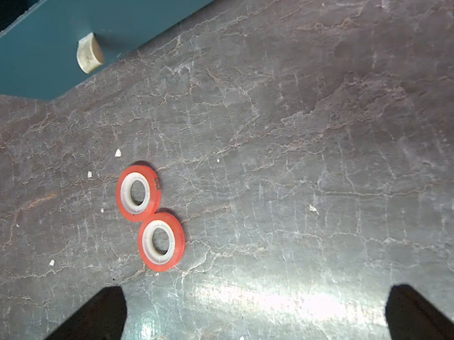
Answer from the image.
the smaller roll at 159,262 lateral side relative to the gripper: Left.
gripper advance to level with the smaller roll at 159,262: 14 cm.
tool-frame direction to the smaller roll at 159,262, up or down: Down.
